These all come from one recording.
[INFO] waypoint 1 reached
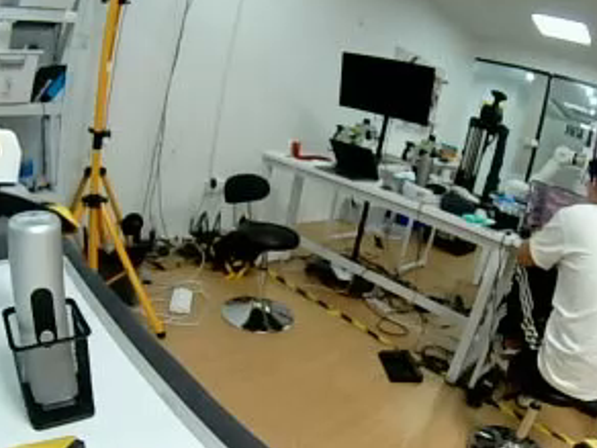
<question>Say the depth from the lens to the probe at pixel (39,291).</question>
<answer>0.31 m.</answer>
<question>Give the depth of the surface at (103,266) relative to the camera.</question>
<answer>2.12 m.</answer>
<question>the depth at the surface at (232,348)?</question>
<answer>1.88 m.</answer>
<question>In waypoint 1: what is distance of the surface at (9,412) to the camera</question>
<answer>0.33 m.</answer>
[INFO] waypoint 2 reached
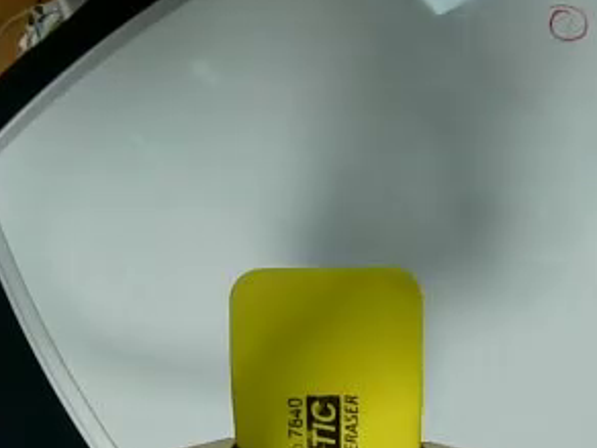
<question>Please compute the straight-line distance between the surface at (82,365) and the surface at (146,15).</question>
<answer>0.22 m.</answer>
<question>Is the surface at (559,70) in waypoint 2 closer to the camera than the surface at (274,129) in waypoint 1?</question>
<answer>Yep.</answer>
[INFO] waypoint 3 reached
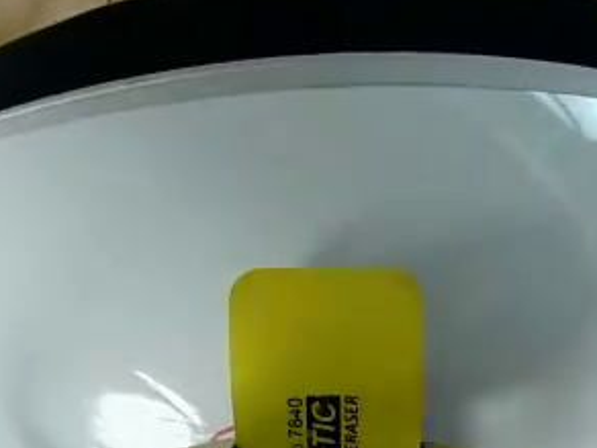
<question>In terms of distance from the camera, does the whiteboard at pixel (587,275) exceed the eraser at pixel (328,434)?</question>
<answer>Yep.</answer>
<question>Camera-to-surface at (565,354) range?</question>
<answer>0.14 m.</answer>
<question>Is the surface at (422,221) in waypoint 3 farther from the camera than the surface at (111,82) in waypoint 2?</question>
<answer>Nope.</answer>
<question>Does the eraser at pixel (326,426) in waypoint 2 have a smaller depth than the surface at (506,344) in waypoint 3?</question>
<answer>Yep.</answer>
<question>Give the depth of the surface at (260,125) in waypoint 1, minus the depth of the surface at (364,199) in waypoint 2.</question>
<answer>3.05 m.</answer>
